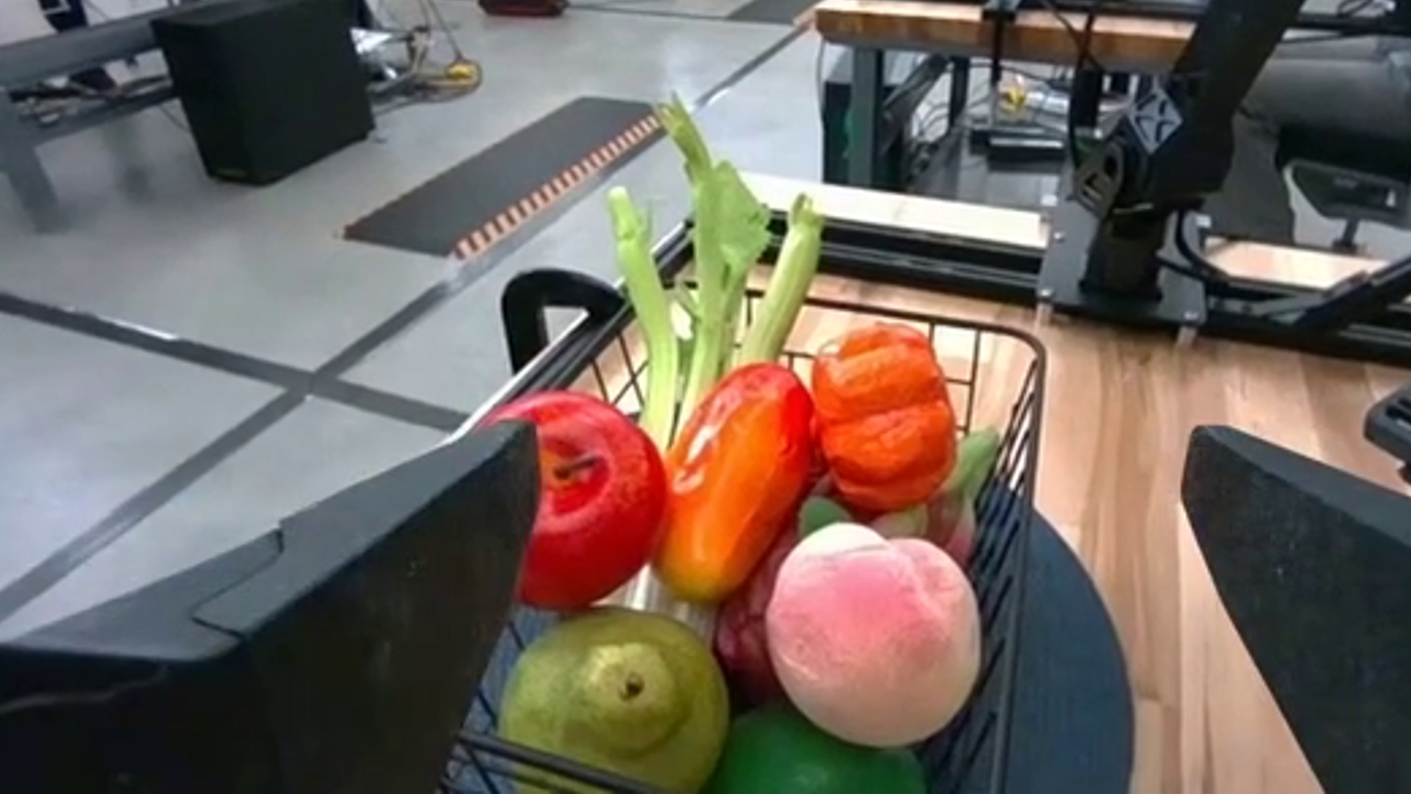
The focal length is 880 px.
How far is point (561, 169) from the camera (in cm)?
330.7
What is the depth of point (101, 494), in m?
1.81
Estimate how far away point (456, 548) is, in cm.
8.4
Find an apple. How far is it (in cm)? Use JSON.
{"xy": [589, 494], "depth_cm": 31.4}
